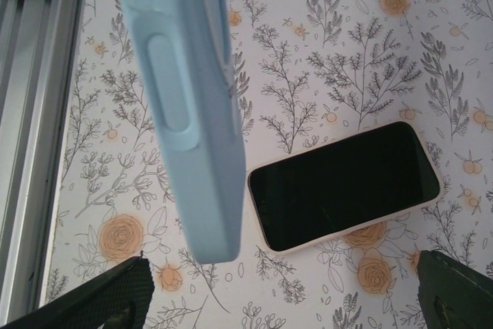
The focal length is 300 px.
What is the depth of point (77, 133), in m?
0.275
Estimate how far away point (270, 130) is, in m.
0.265
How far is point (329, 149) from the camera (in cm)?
24.5
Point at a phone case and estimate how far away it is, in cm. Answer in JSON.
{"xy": [433, 201], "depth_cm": 23.0}
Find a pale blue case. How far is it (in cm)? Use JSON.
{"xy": [177, 27], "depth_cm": 5.4}
